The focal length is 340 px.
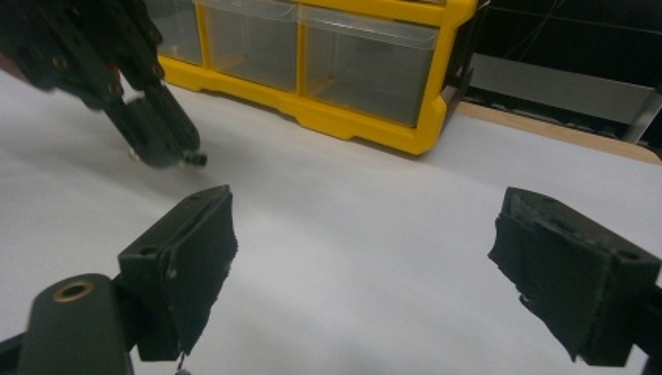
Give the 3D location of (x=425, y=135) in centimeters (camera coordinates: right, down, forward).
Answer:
(7.7, -4.2, 27.5)

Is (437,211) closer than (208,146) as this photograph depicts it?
Yes

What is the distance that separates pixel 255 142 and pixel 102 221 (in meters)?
0.133

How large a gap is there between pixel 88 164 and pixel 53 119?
99 mm

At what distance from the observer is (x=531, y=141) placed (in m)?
0.340

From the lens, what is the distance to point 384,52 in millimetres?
267

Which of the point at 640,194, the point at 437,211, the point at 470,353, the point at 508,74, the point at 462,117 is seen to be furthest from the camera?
the point at 508,74

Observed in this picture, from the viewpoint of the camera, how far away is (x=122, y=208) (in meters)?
0.224

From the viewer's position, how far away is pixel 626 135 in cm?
134.7

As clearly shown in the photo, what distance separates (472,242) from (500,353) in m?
0.074

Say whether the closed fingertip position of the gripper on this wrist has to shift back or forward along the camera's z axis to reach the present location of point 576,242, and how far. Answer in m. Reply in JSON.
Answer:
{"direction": "back", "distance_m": 0.045}

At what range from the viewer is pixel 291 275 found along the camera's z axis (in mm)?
191

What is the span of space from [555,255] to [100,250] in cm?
22.0

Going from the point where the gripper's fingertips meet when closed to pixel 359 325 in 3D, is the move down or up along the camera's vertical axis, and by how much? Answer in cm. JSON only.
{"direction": "down", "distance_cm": 6.3}

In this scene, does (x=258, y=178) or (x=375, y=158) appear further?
(x=375, y=158)

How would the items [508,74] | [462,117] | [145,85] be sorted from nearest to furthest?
1. [145,85]
2. [462,117]
3. [508,74]

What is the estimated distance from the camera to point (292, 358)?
0.504 ft

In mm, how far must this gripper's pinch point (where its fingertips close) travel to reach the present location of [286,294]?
91

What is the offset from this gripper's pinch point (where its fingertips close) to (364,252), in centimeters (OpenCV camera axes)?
(1.2, 3.4, 9.6)

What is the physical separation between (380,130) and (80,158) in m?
0.244

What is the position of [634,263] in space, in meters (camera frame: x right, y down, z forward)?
(0.054, 0.014, 0.060)

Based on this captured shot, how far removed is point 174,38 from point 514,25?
57.84 inches

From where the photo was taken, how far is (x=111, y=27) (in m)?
0.179

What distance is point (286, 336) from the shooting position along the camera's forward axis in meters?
0.162

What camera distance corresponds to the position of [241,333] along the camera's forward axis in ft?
0.530

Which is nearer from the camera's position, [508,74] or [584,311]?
[584,311]

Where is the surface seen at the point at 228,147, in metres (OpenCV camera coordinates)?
(-0.088, -0.034, 0.294)
